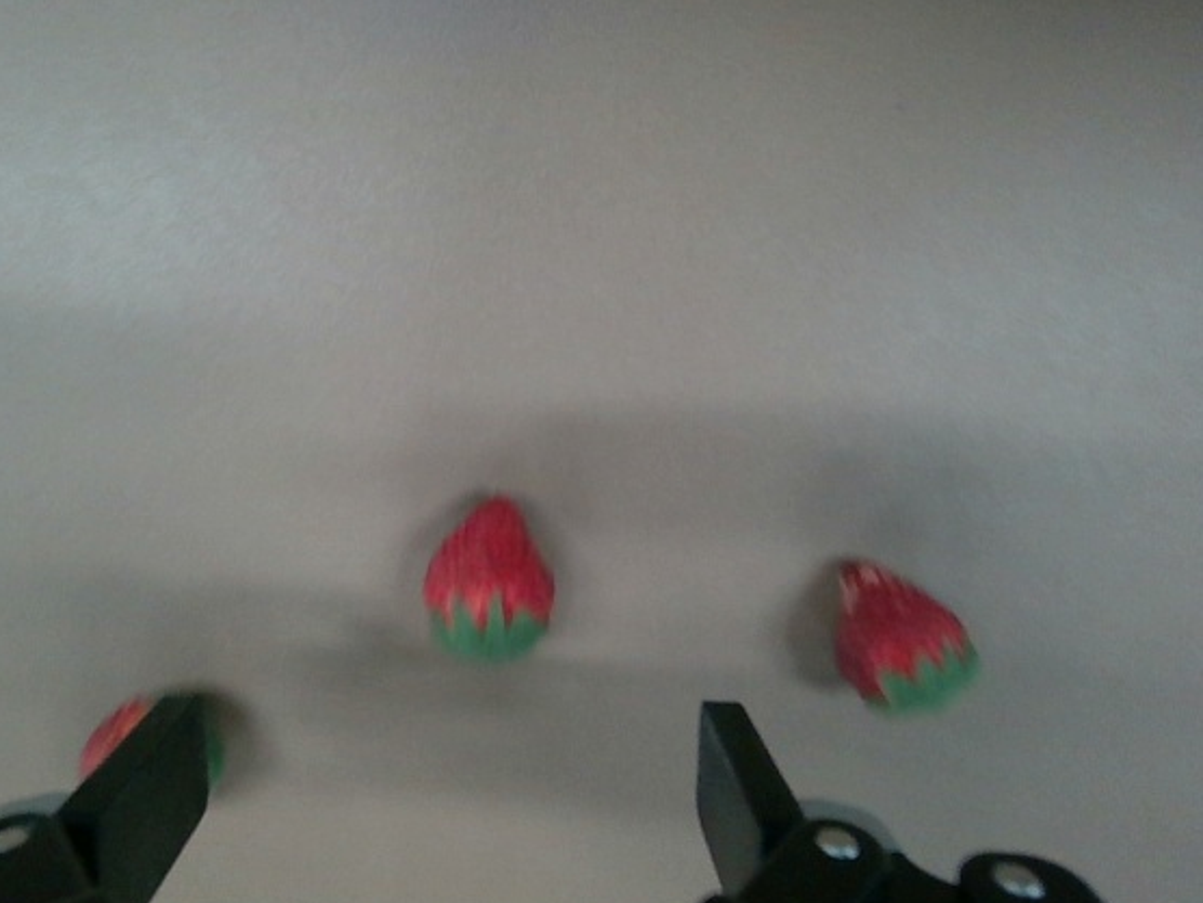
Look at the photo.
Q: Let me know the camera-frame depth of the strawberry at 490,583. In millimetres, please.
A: ~192 millimetres
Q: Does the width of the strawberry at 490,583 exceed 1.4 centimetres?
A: yes
